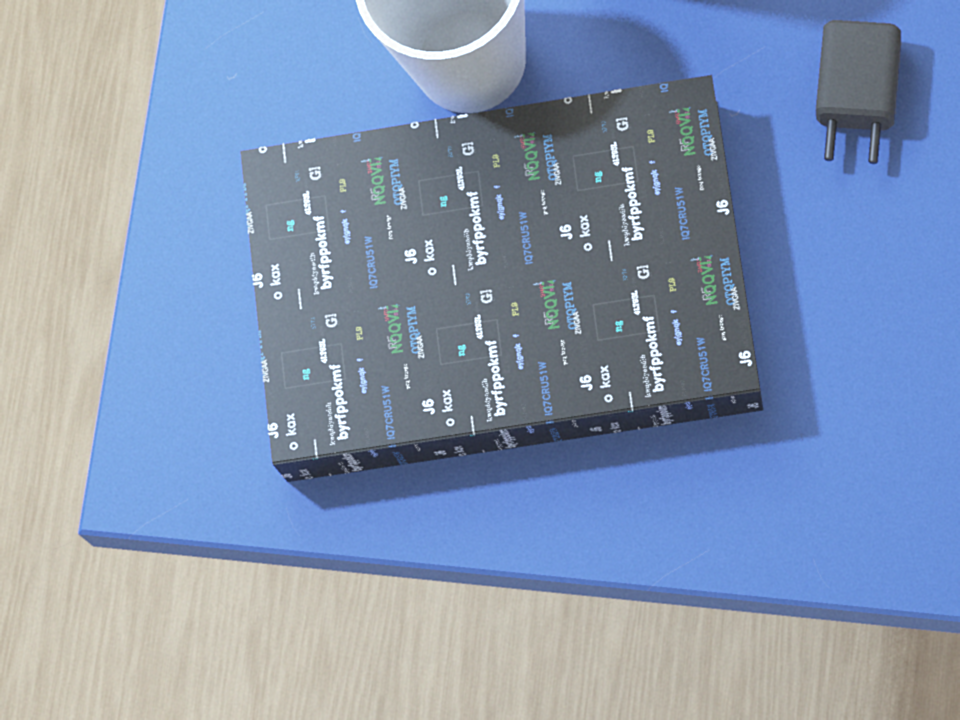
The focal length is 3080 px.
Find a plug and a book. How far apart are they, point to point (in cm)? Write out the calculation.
Plug: pixel (858, 80), depth ≈ 132.5 cm
Book: pixel (498, 280), depth ≈ 131.1 cm
Gap in the image plane ≈ 17.7 cm
Depth gap = 132.5 − 131.1 = 1.4 cm
Straight-line distance = √(gap in the image plane² + depth gap²) = √(17.7² + 1.4²) = 17.8 cm
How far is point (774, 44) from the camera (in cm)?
135.8
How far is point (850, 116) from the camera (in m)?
1.326
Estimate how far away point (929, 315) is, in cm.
131.5
